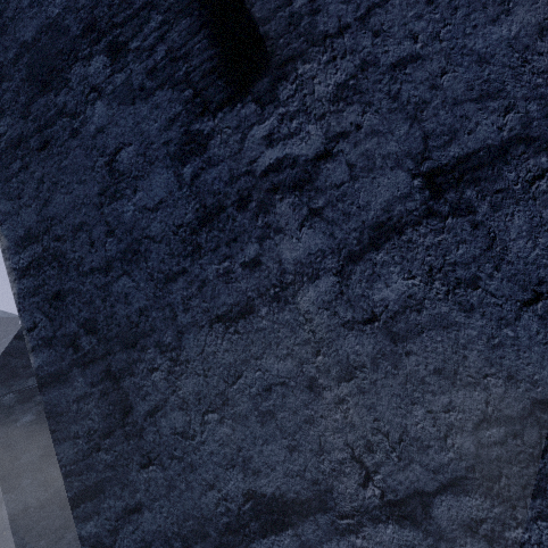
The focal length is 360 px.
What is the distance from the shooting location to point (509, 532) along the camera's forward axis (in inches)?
46.0

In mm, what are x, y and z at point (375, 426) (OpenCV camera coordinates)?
(399, 594, 1370)

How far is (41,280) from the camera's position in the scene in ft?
6.90

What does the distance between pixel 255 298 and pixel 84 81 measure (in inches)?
61.7

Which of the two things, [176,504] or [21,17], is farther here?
[21,17]

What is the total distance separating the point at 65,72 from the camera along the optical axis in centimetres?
217

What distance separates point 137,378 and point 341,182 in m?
1.32

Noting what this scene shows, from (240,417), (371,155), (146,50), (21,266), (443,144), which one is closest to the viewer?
(443,144)

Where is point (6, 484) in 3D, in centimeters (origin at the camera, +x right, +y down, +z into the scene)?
(-319, 254, 468)

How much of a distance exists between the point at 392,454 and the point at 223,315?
2.96 feet

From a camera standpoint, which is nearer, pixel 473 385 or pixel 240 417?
pixel 473 385

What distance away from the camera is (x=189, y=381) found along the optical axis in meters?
1.70

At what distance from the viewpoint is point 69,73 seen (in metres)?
2.16

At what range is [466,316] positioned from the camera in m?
1.28

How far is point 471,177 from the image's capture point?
131 centimetres

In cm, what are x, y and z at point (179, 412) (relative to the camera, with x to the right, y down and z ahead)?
(-43, 63, 171)

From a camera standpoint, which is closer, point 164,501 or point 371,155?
point 371,155

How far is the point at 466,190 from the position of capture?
132 cm

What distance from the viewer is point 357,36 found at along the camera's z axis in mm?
1533

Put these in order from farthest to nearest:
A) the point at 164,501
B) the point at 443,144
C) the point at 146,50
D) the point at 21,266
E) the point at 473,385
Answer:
the point at 21,266 → the point at 146,50 → the point at 164,501 → the point at 443,144 → the point at 473,385

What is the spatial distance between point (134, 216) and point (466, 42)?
5.42 feet

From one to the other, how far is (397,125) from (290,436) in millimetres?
1343

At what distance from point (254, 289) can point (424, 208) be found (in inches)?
30.9
